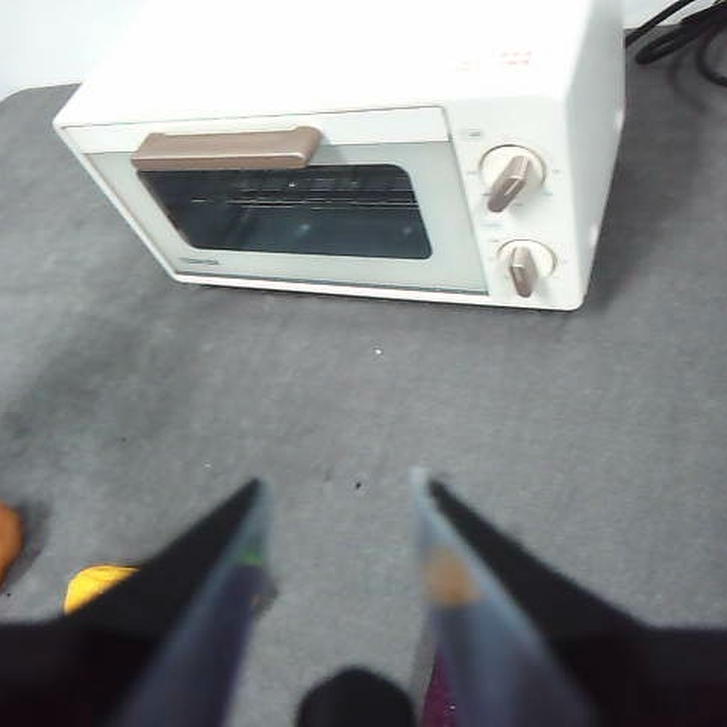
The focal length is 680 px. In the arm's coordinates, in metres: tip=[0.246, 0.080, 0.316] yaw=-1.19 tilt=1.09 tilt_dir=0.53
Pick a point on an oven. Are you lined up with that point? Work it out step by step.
Oven: at (350, 168)
Spot straight below the gripper: below the image
Error right in the image ≈ -0.034 m
Error up in the image ≈ 0.310 m
Image right, in the arm's axes = (cos(yaw), sin(yaw)) = (cos(-1.19), sin(-1.19)) = (0.372, -0.928)
Image up, in the arm's axes = (-sin(yaw), cos(yaw)) = (0.928, 0.372)
Move = error right * image right + error up * image up = -0.034 * (0.372, -0.928) + 0.310 * (0.928, 0.372) = (0.275, 0.147) m
Goal = tip + move = (0.246, 0.080) + (0.275, 0.147) = (0.521, 0.227) m
Length of the move = sqrt(0.275^2 + 0.147^2) = 0.312 m
Lined up (within 0.02 m)? 0.312 >= 0.02, so no
